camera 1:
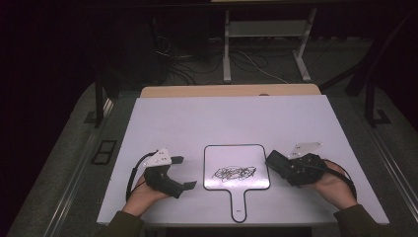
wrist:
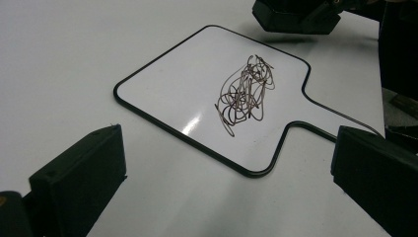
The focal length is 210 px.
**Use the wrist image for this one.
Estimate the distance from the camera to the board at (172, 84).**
21.7 cm

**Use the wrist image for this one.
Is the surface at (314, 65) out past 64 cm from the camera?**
nope

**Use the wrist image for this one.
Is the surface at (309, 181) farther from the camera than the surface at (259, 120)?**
nope

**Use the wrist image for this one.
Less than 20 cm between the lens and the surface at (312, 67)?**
nope

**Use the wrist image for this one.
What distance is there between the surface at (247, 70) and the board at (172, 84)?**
9.1 cm

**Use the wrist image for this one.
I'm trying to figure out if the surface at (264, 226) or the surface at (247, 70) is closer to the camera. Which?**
the surface at (264, 226)

